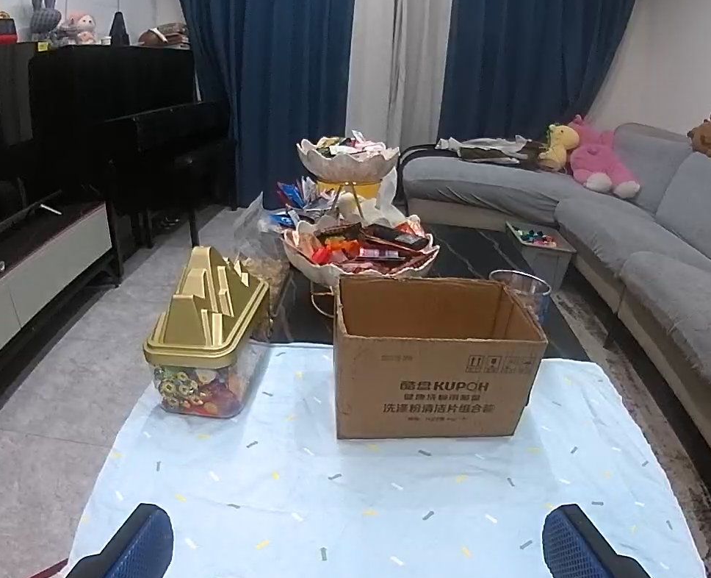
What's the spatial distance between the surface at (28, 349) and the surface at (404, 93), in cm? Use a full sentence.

The Euclidean distance from the surface at (28, 349) to the surface at (404, 93) measures 243.5 centimetres.

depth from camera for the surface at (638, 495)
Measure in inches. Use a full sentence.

The distance from the camera to the surface at (638, 495) is 17.3 inches.

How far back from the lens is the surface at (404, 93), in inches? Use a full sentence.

Seen from the camera, the surface at (404, 93) lies at a depth of 104.6 inches.

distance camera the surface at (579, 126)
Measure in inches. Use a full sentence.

From the viewpoint of this photo, the surface at (579, 126) is 99.1 inches away.

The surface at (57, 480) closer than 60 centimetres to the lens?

no

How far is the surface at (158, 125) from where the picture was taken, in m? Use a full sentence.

The camera sees the surface at (158, 125) at a depth of 1.785 metres.

